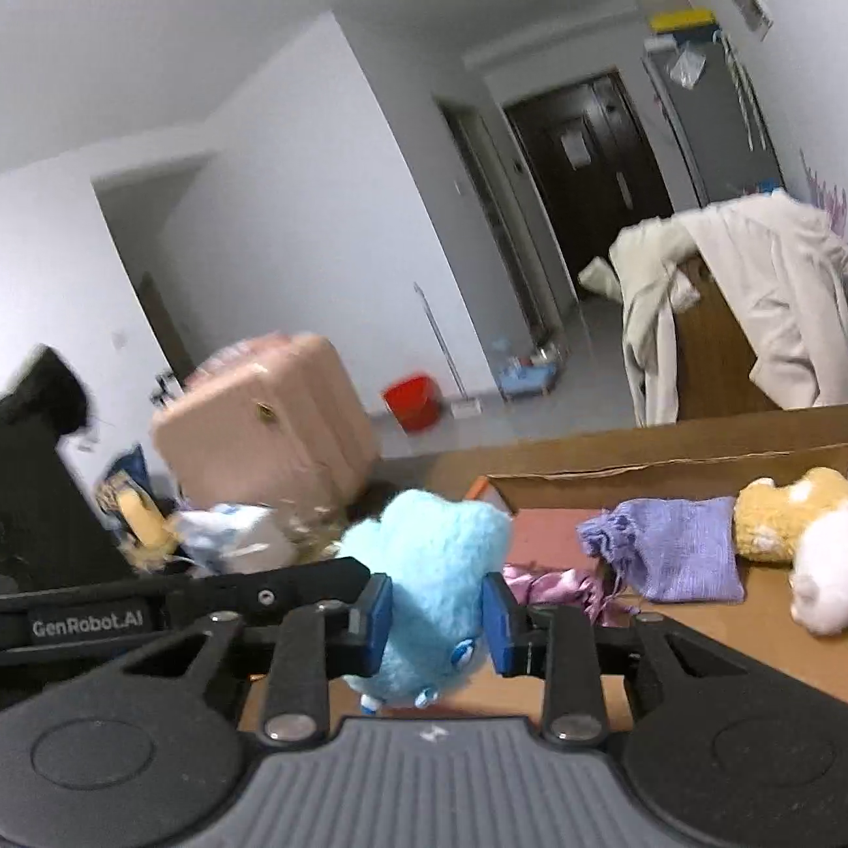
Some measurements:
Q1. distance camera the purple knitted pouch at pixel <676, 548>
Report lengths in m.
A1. 0.312 m

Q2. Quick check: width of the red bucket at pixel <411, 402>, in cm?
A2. 33.1 cm

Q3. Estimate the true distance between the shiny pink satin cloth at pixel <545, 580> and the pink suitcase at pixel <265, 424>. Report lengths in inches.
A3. 15.6 in

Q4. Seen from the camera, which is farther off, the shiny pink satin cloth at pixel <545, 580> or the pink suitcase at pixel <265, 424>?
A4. the pink suitcase

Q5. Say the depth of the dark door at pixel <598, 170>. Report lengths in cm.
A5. 357.8 cm

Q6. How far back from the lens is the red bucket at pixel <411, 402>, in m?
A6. 2.970 m

